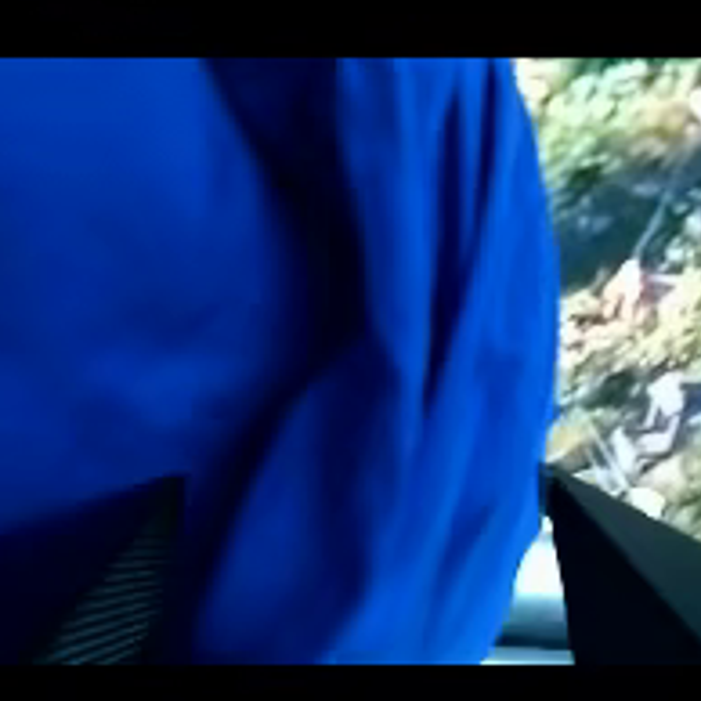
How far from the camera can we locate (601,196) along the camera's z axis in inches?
8.13

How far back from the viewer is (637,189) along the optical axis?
0.206 m

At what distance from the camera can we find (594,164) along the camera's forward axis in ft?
0.667

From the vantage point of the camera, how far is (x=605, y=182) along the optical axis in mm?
205
